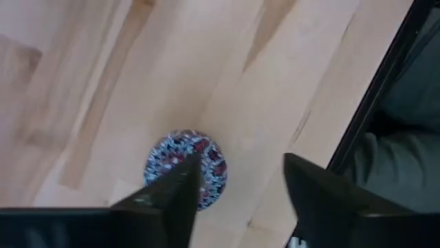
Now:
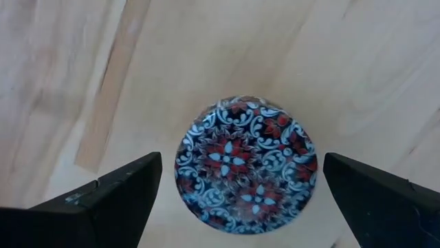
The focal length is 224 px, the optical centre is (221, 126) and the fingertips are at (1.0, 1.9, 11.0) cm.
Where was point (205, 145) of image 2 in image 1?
[160, 161]
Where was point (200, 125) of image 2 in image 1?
[158, 149]
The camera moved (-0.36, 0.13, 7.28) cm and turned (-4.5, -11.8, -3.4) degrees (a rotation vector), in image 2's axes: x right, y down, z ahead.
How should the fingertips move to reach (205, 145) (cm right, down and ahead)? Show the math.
Match in image 1: (160, 161)
Lens distortion: small
Without the rotation = (160, 161) rotated by (4.5, 11.8, 3.4) degrees = (207, 140)
Shift in y = 140 − 145 = -5 px, too small to triangulate
Depth ≈ 9.3 cm
Right of the camera = (x − centre x) × depth ÷ focal length = (205 − 221) × 9.3 ÷ 224 = -0.7 cm
Down from the camera = (y − centre y) × depth ÷ focal length = (145 − 126) × 9.3 ÷ 224 = 0.8 cm
Offset = (right, down, depth) − fingertips = (-0.7, 0.8, 9.3) − (1.0, 1.9, 11.0) = (-1.7, -1.1, -1.7) cm
Would closing now pinch that exact spot? maybe
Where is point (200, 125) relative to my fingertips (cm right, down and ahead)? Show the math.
Match in image 1: (158, 149)
Lens distortion: small
Without the rotation = (158, 149) rotated by (4.5, 11.8, 3.4) degrees = (205, 128)
Shift in x = 205 − 200 = 5 px, too small to triangulate
Depth ≈ 9.1 cm
Right of the camera = (x − centre x) × depth ÷ focal length = (200 − 221) × 9.1 ÷ 224 = -0.9 cm
Down from the camera = (y − centre y) × depth ÷ focal length = (125 − 126) × 9.1 ÷ 224 = 0.0 cm
Offset = (right, down, depth) − fingertips = (-0.9, 0.0, 9.1) − (1.0, 1.9, 11.0) = (-1.9, -1.9, -1.9) cm
Would closing now pinch that exact spot? no
